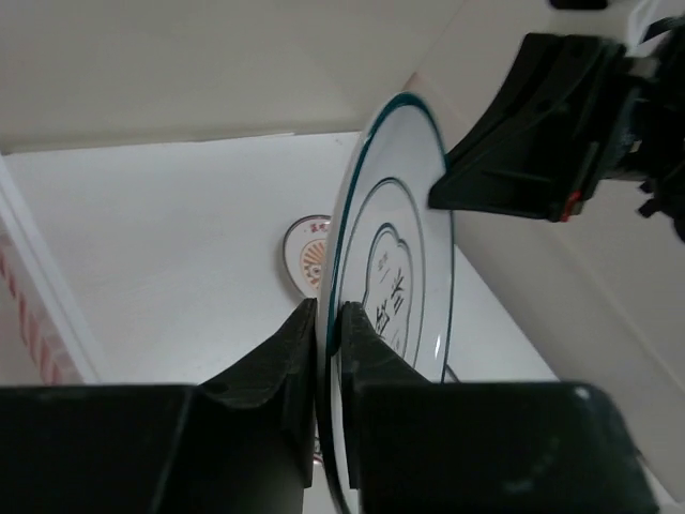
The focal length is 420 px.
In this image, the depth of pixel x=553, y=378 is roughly 73.5 cm.
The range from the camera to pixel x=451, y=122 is 80.7 cm.
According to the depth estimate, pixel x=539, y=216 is 24.9 cm from the camera.
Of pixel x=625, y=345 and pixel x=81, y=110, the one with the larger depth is pixel x=625, y=345.
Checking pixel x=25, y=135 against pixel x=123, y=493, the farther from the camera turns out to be pixel x=25, y=135.
